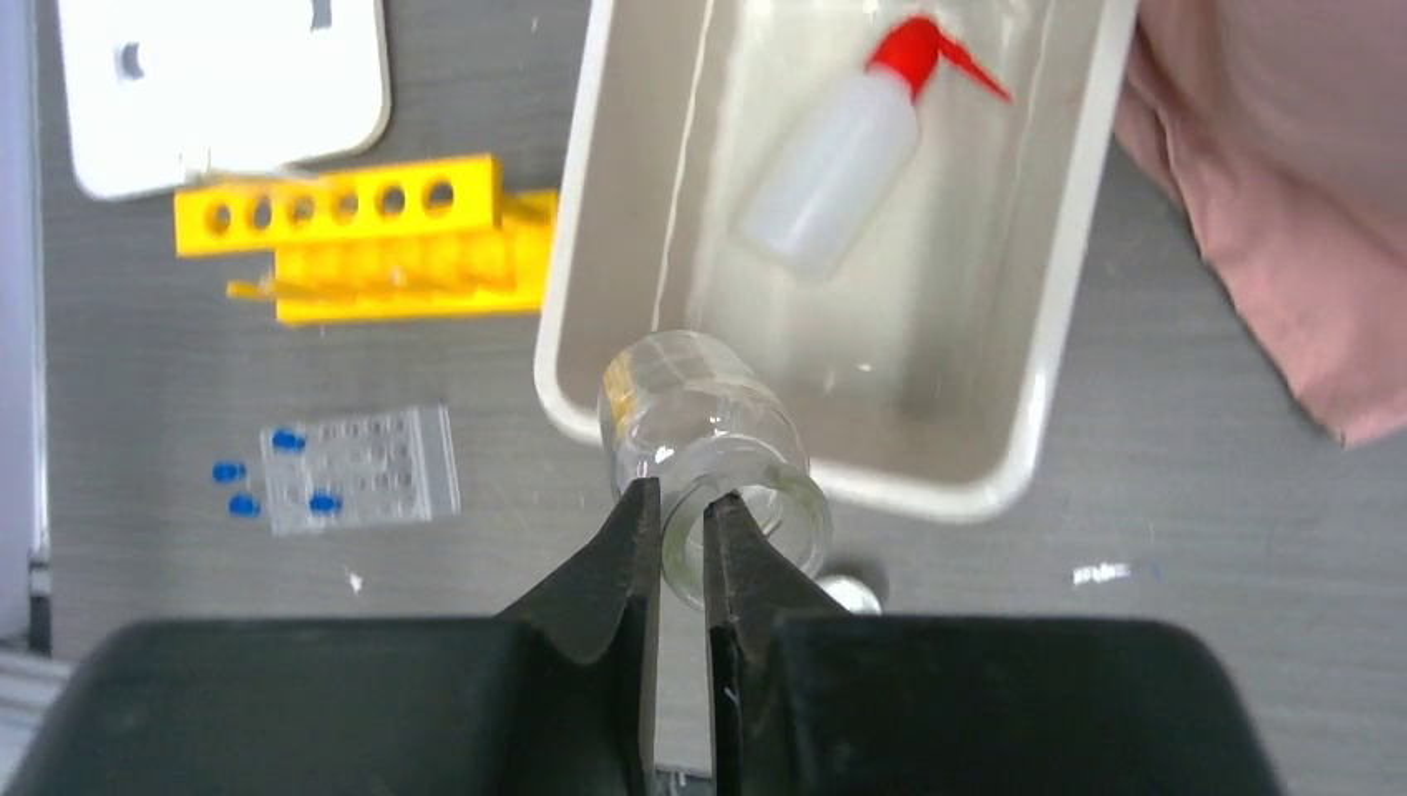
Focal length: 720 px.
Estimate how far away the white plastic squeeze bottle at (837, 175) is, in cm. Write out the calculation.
Real size ≈ 14.5 cm
Opposite edges: (763, 249), (964, 50)
Apparent size = sqrt((964 - 763)^2 + (249 - 50)^2) = 283 px
Depth = focal length * real size / apparent size = 720 * 14.5 / 283 = 36.9 cm
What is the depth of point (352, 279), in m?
0.454
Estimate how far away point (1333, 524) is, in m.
0.366
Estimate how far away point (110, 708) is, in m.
0.032
